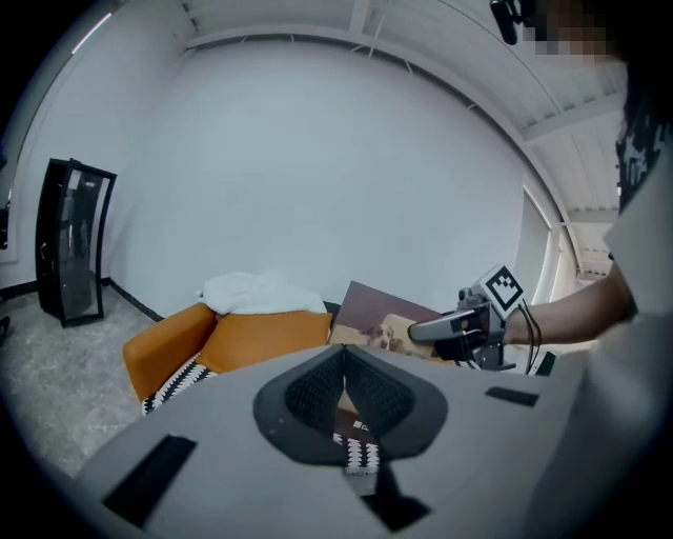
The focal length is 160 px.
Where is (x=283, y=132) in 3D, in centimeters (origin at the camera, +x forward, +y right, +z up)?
(77.1, -34.3, 85.3)

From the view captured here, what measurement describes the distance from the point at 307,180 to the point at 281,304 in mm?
689

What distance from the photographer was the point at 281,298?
0.715 metres

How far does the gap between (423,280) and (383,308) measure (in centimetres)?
88.2

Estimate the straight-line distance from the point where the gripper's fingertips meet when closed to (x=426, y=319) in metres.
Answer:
0.191

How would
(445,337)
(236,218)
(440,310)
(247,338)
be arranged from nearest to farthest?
(445,337)
(247,338)
(236,218)
(440,310)

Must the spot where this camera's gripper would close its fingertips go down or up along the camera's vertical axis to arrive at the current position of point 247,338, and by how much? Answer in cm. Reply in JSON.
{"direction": "down", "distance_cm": 22.0}

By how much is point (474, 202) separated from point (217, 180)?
5.940 feet

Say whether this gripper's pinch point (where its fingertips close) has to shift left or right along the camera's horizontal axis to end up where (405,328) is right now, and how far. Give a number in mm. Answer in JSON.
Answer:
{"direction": "right", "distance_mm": 97}

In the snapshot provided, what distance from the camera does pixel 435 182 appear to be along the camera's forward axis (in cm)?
90.1

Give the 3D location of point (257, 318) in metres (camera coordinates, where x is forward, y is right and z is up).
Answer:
(0.614, -0.347, -0.207)

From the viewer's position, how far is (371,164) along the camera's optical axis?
0.851 metres

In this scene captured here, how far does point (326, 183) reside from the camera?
84.1 centimetres

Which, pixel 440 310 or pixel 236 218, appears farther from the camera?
pixel 440 310

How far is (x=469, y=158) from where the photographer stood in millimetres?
902

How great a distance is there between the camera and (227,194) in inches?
30.84

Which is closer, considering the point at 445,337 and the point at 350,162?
the point at 445,337

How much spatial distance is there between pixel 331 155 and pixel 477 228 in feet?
3.901

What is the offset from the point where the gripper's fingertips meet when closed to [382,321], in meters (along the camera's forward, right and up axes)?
(0.124, 0.059, -0.027)

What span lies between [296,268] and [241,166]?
2.354 ft

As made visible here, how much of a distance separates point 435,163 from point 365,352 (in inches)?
51.09

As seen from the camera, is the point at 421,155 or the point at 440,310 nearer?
the point at 421,155

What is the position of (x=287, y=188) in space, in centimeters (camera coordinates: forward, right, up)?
(82.2, -29.1, 45.9)

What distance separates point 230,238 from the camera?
0.816 m

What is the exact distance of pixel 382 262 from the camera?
92.9 cm

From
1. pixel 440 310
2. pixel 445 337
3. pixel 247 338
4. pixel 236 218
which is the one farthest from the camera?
pixel 440 310

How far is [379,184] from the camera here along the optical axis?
0.871 meters
